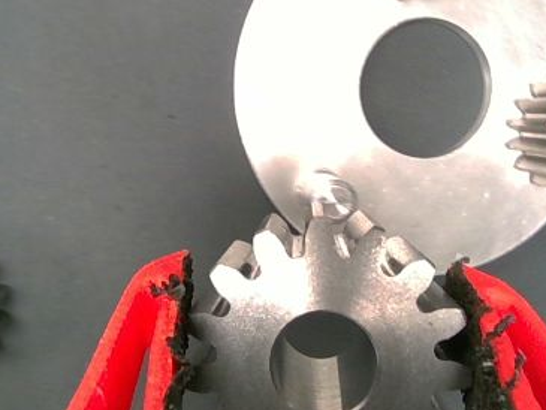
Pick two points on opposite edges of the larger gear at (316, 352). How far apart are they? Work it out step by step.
True span ≈ 3.2 cm
Edges: (210, 354), (436, 350)
Span in the image = √((436 - 210)² + (354 - 350)²) = 226 px
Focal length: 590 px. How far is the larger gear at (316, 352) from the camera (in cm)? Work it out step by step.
Depth = focal length × true span / span in the image = 590 × 3.2 / 226 = 8.4 cm
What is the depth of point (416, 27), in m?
0.21
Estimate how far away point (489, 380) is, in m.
0.08
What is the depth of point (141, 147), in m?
0.21
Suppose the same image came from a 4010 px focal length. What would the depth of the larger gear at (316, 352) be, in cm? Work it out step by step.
Depth = focal length × true span / span in the image = 4010 × 3.2 / 226 = 56.8 cm
